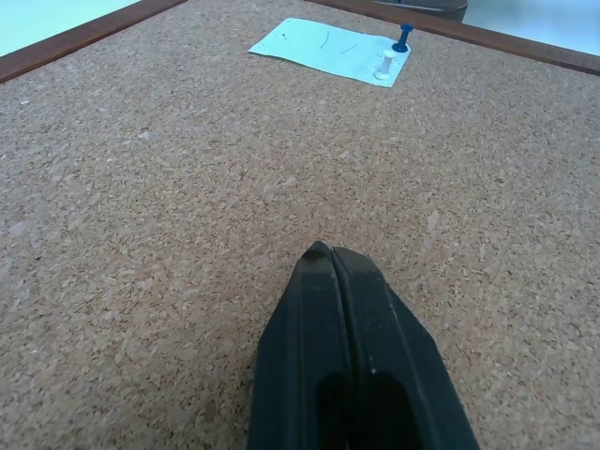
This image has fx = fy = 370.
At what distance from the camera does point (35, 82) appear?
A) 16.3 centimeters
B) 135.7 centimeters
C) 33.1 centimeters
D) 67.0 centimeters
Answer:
A) 16.3 centimeters
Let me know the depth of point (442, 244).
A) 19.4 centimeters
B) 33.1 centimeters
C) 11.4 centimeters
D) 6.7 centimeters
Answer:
C) 11.4 centimeters
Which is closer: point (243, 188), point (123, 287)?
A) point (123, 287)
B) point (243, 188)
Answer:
A) point (123, 287)
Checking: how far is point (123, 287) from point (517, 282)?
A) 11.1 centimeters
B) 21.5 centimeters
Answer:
A) 11.1 centimeters
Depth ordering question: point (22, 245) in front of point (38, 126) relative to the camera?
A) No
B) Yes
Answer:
B) Yes
